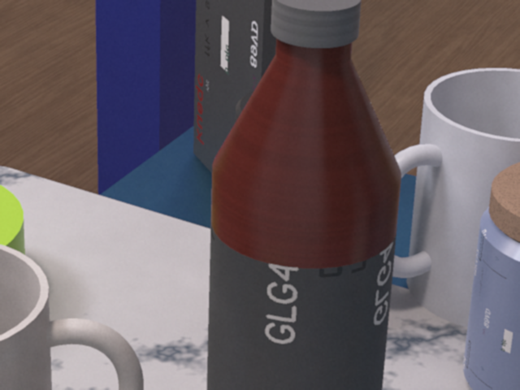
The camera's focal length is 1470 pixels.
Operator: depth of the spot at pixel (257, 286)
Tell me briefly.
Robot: Close to 51.3 centimeters.
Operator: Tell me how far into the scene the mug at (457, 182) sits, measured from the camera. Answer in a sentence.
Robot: The camera is 68.9 centimeters from the mug at (457, 182).
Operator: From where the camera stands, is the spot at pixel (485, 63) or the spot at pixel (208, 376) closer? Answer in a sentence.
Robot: The spot at pixel (208, 376) sits closer.
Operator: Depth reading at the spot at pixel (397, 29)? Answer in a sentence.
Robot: The spot at pixel (397, 29) sits about 288.1 centimeters away.
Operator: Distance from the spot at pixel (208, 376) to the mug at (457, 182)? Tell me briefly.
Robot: ~18.8 centimeters
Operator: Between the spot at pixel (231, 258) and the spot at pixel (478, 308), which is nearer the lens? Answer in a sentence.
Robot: The spot at pixel (231, 258) is the nearer one.
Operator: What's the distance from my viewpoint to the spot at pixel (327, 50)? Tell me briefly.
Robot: 49.2 centimeters or so.
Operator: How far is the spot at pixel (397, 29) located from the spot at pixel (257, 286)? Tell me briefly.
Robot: Best guess: 240.9 centimeters.
